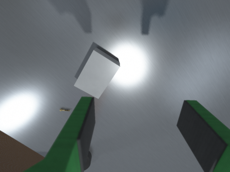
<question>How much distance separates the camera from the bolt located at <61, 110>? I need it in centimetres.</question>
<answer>28.0 cm</answer>
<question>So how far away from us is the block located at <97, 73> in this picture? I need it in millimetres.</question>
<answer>217 mm</answer>
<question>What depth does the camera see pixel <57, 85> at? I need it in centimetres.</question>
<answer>25.9 cm</answer>
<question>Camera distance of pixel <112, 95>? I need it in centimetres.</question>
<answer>26.7 cm</answer>
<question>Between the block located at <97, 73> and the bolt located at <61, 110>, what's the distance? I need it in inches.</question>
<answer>5.2 in</answer>
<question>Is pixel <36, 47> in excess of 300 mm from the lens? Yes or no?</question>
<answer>no</answer>
